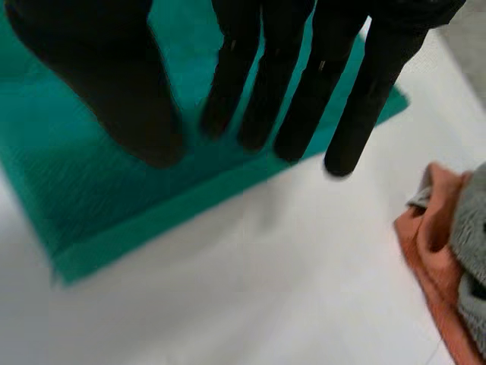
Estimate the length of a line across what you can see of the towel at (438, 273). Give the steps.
Actual size ~ 17.8 cm
Edges: (429, 164), (444, 342)
Apparent size = sqrt((444 - 429)**2 + (342 - 164)**2) = 179 px
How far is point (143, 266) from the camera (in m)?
0.169
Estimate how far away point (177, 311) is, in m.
0.170
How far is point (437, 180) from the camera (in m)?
0.305
